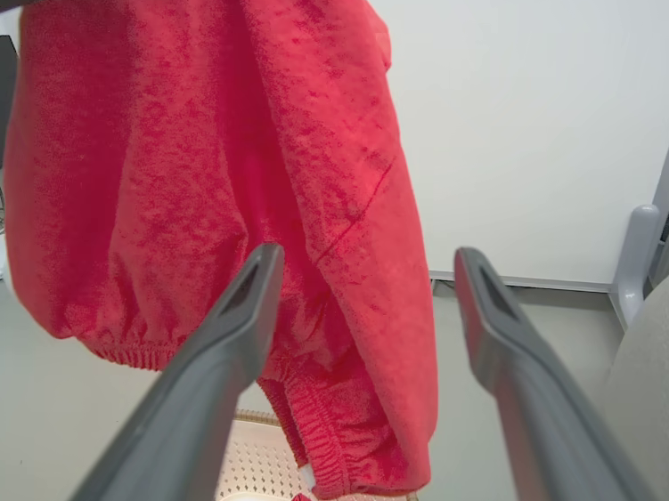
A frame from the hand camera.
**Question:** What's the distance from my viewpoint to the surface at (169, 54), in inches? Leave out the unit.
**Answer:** 4.7

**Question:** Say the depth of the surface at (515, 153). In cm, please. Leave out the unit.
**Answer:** 64.8

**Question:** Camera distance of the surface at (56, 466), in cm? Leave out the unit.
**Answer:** 66.6

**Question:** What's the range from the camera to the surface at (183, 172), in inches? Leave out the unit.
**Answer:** 5.1

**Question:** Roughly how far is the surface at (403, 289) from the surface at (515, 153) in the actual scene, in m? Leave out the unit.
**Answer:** 0.596

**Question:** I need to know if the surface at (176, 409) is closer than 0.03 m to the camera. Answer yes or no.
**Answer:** no

